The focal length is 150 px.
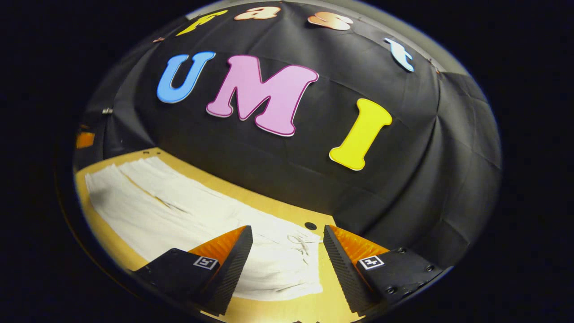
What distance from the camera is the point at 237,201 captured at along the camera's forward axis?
0.529m

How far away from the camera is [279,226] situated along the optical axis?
0.460m

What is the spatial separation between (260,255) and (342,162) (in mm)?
489

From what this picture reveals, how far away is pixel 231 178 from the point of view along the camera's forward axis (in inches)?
24.81

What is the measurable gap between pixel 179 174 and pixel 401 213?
3.922 feet

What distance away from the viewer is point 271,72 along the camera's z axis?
443 millimetres

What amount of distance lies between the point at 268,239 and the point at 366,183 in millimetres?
506

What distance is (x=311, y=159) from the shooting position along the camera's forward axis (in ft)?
1.872

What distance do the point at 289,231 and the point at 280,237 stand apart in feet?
0.180

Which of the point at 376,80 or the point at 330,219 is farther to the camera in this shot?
the point at 330,219

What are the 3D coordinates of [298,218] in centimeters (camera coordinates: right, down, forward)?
(4.8, 26.7, 59.4)

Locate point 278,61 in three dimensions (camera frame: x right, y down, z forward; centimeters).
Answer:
(-3.7, -46.2, 42.5)

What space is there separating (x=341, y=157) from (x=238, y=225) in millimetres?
482

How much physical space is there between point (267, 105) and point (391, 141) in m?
0.563

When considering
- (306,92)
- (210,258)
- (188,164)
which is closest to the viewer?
(210,258)

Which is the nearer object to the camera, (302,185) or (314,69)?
(314,69)

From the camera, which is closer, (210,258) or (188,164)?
(210,258)

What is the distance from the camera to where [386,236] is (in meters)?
0.645

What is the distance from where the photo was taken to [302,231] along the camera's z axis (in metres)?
0.467

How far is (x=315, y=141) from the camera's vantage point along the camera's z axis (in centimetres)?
54.5

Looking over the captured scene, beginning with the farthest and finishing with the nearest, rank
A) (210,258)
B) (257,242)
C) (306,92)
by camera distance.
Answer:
(306,92) → (257,242) → (210,258)

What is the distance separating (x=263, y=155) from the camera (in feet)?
1.888

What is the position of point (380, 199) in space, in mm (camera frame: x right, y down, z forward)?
(488, 205, 620)
